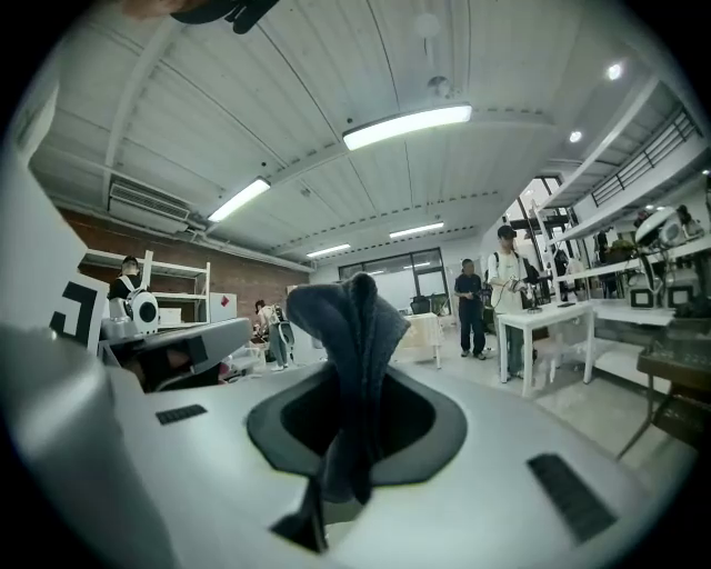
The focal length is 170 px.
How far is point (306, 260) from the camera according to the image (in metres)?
5.349

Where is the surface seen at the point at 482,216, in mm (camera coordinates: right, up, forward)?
(3103, 1674, 3575)

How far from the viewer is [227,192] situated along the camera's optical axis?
1.934 m

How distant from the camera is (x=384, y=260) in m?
5.093

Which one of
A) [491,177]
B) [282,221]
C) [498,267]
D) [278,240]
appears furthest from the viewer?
[278,240]

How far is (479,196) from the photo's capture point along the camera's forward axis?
2767mm

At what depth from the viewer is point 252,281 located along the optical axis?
3766 mm

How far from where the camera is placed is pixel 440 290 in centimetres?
460.7

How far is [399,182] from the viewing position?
7.835ft

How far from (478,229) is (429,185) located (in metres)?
2.813

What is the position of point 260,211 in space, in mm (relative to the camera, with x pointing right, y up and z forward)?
(-1759, 1244, 2603)

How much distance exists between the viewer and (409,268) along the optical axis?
4.891 meters

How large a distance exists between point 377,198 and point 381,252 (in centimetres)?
243.2

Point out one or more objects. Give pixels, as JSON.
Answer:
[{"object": "cloth", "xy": [352, 335]}]

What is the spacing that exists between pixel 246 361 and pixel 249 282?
7.061 ft

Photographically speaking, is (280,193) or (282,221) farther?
(282,221)

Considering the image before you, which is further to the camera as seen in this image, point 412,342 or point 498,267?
point 412,342

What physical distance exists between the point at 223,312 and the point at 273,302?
6.280ft
